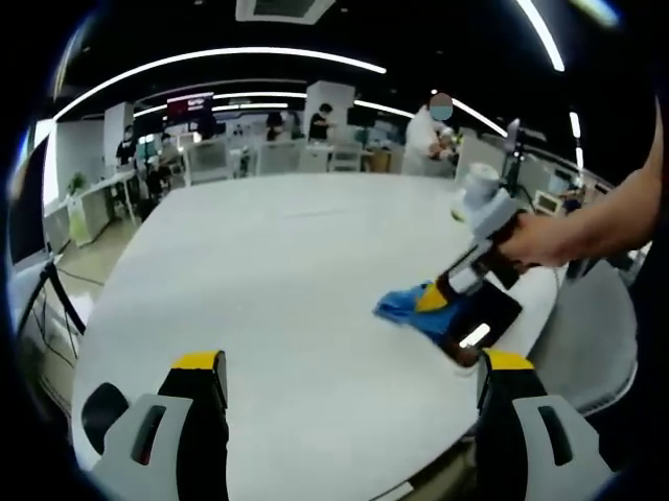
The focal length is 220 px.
- point (395, 182) depth (from camera): 1180 millimeters
- point (487, 128) depth (from camera): 3720 millimeters
- point (343, 285) depth (from camera): 357 millimeters
